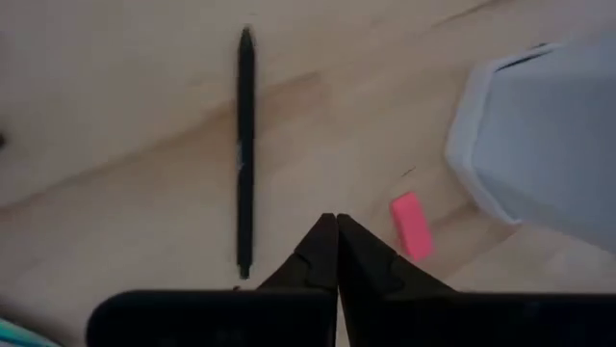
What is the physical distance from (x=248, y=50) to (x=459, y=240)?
214 mm

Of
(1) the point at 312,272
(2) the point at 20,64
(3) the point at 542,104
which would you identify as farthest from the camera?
(3) the point at 542,104

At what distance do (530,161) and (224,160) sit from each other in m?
0.175

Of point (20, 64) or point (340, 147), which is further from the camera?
point (340, 147)

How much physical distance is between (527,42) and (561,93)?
118mm

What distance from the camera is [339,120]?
0.667ft

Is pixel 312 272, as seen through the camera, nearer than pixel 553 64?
Yes

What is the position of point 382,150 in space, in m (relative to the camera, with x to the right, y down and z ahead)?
(0.050, -0.018, 0.217)

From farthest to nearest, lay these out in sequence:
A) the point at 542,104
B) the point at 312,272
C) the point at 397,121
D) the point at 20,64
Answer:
the point at 397,121, the point at 542,104, the point at 20,64, the point at 312,272

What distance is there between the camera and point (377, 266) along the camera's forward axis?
0.223ft

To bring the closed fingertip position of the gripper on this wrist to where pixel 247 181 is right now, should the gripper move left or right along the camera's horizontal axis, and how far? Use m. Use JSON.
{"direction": "left", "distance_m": 0.048}

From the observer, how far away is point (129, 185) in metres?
0.169

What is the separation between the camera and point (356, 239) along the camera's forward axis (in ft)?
0.272

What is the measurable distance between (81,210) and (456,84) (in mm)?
253

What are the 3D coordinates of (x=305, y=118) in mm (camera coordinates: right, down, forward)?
(-3, -36, 195)

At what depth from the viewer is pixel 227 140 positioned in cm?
18.2

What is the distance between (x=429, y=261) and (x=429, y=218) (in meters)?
0.037

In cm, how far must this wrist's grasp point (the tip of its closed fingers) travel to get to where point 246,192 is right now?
9.4

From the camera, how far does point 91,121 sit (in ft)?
0.520

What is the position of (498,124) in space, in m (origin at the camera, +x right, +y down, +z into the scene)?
(0.119, -0.033, 0.195)

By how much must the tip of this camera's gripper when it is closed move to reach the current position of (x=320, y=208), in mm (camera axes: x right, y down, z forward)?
(-3, 2, 99)

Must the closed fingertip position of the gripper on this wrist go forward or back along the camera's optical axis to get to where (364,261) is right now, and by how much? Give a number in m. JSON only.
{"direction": "back", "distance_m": 0.039}

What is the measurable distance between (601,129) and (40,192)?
0.880 feet

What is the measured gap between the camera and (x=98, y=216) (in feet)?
0.546

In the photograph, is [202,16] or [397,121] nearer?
[202,16]

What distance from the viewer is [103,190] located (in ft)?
0.542

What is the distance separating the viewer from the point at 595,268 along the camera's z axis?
32.5cm
